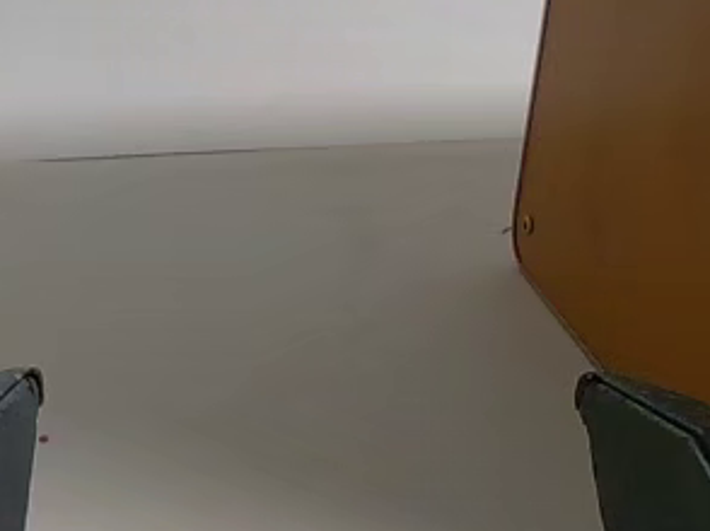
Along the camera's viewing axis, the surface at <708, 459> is 85 mm out.
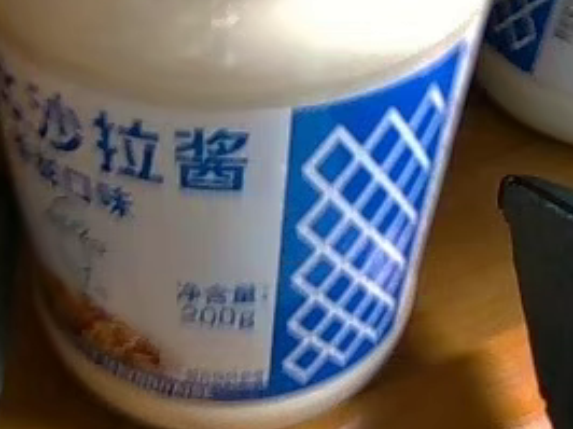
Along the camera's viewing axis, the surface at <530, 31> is 153 mm out.
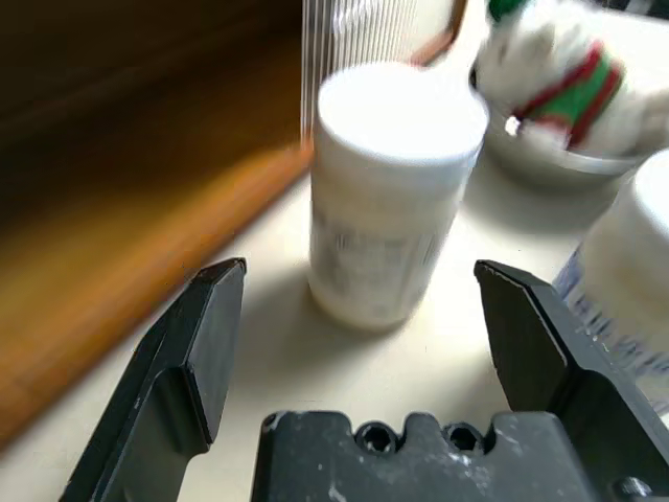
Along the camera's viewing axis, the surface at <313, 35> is 194 mm out.
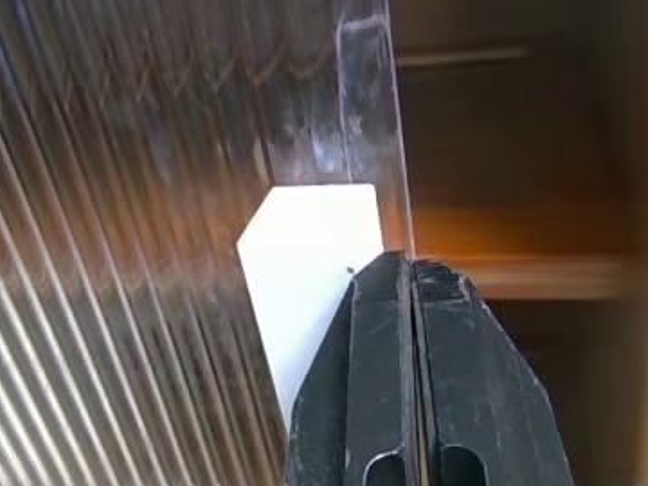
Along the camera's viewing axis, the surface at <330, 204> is 119 mm out.
